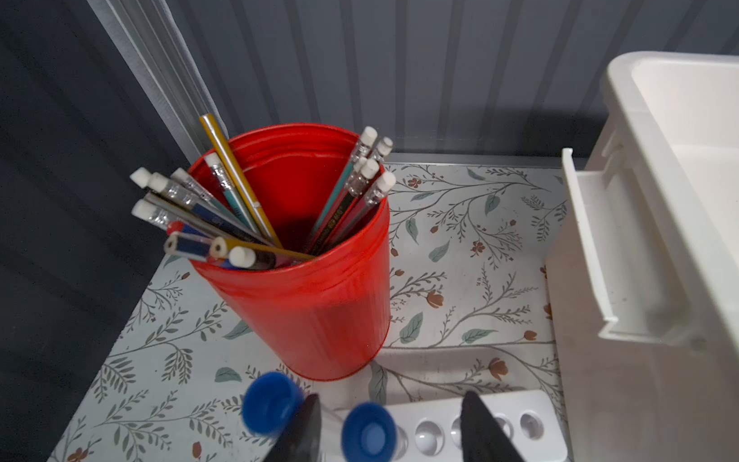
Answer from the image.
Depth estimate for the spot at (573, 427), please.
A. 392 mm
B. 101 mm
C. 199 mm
C. 199 mm

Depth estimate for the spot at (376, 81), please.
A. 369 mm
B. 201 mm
A. 369 mm

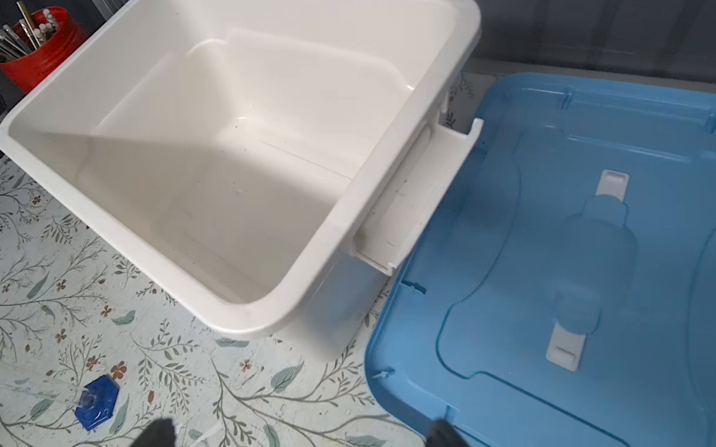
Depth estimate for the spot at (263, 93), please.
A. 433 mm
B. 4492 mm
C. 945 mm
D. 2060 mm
A. 433 mm

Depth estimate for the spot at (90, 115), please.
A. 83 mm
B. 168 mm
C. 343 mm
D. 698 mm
C. 343 mm

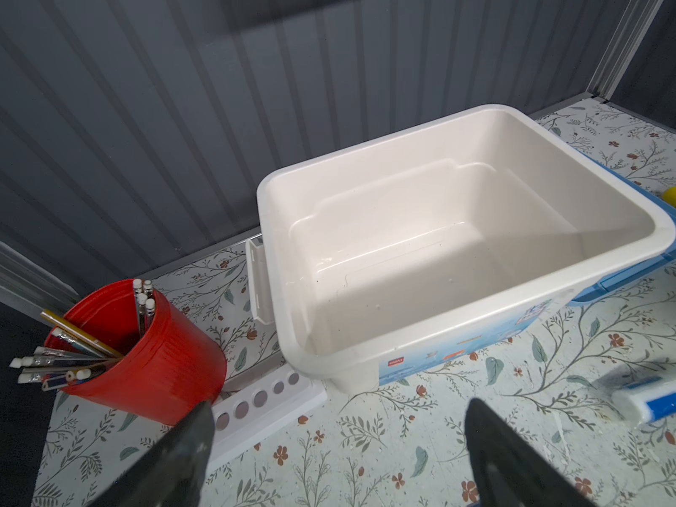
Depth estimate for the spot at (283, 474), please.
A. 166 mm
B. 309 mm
B. 309 mm

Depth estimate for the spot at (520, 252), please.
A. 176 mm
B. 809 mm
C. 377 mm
C. 377 mm

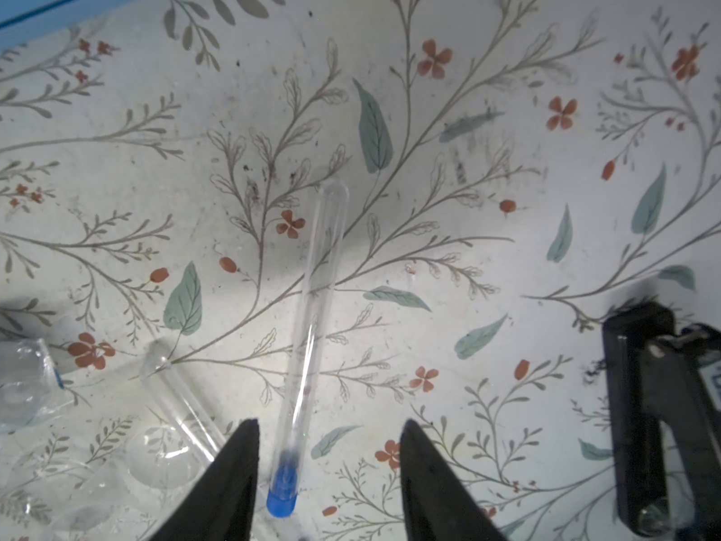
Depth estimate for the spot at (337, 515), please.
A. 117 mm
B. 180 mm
B. 180 mm

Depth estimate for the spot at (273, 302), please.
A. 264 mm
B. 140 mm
B. 140 mm

